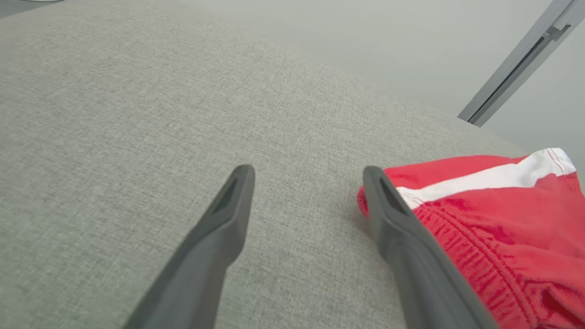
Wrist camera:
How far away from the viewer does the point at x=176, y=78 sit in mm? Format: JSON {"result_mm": 246}
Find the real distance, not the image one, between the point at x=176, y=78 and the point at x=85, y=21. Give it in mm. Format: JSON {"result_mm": 124}
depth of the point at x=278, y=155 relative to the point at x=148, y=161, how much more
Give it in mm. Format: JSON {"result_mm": 29}
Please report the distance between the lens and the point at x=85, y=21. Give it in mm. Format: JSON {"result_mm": 281}
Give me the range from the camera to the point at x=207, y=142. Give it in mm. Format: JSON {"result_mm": 204}
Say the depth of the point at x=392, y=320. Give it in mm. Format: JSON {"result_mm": 152}
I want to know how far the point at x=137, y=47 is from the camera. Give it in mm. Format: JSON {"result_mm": 267}
